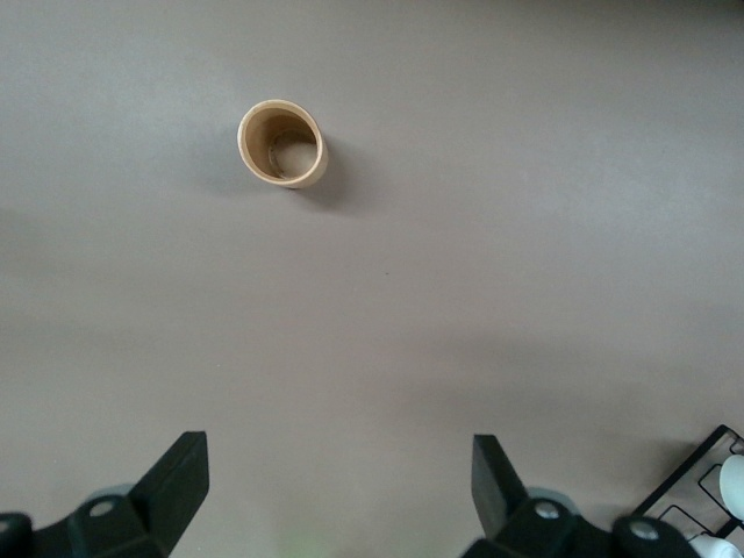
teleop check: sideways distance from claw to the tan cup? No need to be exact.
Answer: 10 cm left
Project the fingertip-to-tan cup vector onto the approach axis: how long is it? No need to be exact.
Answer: 39 cm
